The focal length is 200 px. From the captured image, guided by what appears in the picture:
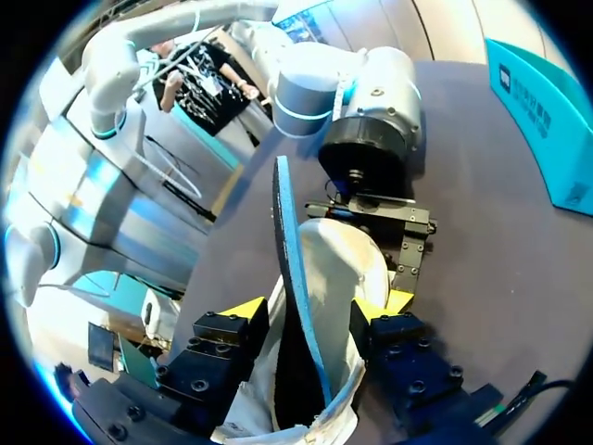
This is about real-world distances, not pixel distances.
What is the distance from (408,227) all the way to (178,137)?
2.412 metres

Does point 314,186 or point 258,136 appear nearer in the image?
point 314,186

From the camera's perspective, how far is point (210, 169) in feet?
6.815

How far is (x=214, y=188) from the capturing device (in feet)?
7.106

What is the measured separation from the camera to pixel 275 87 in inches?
10.82

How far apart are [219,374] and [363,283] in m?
0.096

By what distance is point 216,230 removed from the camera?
40.6 centimetres

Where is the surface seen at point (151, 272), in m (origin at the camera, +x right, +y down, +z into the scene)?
(-0.588, 0.164, 0.536)

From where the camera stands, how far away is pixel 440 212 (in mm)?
194

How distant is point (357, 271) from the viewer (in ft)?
0.370

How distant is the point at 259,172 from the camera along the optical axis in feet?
1.400

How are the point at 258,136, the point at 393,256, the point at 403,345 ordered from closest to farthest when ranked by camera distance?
the point at 403,345
the point at 393,256
the point at 258,136

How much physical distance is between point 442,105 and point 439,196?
0.238 meters

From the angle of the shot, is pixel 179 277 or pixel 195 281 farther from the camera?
pixel 179 277

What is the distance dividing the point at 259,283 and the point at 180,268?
528 millimetres

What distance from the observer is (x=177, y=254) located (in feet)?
1.903

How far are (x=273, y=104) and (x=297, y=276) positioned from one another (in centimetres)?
31.4

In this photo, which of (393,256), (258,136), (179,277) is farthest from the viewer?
(258,136)

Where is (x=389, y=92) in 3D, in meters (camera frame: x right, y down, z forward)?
(0.088, -0.150, 0.164)

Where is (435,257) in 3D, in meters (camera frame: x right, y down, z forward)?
(0.135, 0.031, 0.177)

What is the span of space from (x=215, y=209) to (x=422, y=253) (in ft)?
7.433

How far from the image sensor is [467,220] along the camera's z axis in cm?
17.1

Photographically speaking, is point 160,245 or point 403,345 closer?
point 403,345
